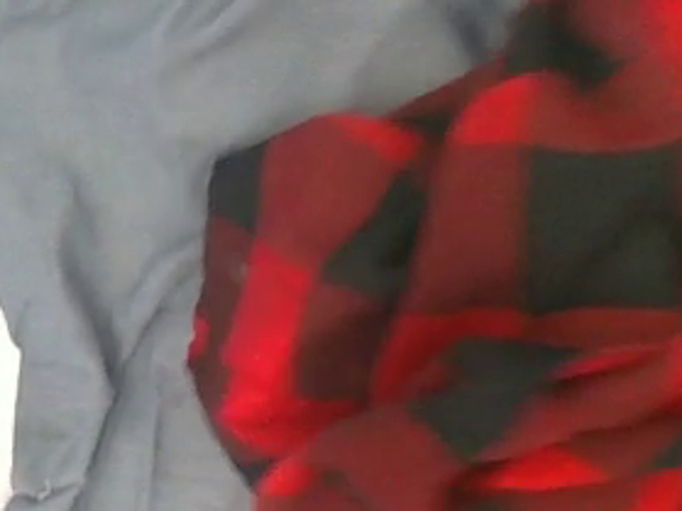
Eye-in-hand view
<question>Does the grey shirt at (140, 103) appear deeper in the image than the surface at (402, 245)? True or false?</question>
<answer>True.</answer>
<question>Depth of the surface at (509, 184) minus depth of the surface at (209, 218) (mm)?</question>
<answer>About -72mm.</answer>
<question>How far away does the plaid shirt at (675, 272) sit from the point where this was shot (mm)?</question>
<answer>About 221mm.</answer>
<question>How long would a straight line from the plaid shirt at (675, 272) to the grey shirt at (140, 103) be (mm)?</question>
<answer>About 161mm.</answer>
